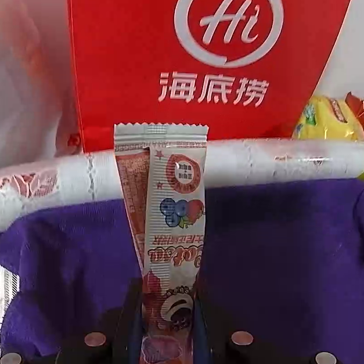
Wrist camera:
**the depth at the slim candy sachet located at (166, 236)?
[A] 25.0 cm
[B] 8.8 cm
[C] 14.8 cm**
[B] 8.8 cm

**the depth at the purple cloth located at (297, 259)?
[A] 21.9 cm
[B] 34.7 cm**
[A] 21.9 cm

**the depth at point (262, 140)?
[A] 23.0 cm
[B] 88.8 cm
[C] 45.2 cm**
[A] 23.0 cm

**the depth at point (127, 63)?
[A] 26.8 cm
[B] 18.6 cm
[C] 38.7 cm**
[B] 18.6 cm

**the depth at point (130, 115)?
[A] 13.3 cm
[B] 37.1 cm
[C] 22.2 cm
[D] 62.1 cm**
[C] 22.2 cm

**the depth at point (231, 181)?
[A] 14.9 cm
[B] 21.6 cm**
[B] 21.6 cm

